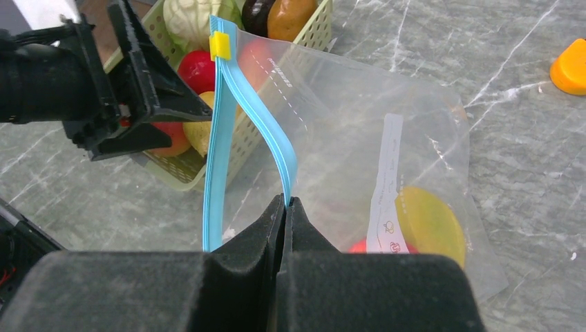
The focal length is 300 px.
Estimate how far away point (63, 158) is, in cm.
45.1
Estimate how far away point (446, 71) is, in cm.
37.7
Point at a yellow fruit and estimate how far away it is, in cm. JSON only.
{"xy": [428, 221], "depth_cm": 32.1}
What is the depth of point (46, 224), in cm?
42.2
